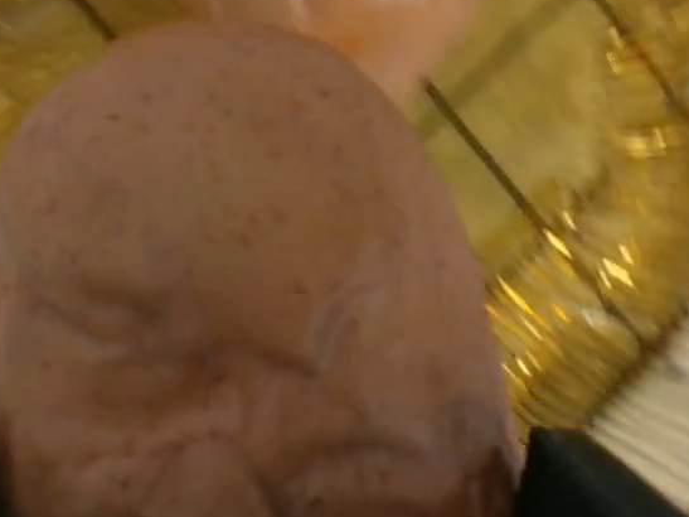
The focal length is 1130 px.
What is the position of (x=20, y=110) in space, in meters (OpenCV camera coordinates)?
(-0.061, -0.028, 0.211)

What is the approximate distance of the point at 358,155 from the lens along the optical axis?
10.4 cm

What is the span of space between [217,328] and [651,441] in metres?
0.18

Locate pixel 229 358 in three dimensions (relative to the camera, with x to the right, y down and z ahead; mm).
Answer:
(-10, 8, 94)

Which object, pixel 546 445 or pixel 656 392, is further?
pixel 656 392

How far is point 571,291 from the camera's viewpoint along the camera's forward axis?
0.863 feet

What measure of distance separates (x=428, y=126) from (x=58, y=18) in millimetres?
83

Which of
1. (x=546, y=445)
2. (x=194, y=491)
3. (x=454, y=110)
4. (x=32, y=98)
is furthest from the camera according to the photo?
(x=454, y=110)

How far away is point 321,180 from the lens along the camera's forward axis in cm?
10.1

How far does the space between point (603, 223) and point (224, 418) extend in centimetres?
18.9

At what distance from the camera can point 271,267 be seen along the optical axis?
0.10 metres

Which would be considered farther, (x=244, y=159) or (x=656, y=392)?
(x=656, y=392)

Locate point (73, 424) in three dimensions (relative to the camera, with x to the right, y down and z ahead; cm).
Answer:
(-2.2, 1.4, 9.3)

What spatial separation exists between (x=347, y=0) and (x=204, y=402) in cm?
10.9

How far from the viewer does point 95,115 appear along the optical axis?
0.329ft

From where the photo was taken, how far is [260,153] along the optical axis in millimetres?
100

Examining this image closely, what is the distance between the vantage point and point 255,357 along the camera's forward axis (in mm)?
94

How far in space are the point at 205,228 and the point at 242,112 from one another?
1.2cm

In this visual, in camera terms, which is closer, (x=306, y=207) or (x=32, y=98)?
(x=306, y=207)

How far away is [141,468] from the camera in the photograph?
91 millimetres

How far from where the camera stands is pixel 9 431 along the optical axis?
94mm

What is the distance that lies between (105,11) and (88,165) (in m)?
0.13

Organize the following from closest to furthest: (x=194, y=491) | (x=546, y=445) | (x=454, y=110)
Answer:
(x=194, y=491), (x=546, y=445), (x=454, y=110)
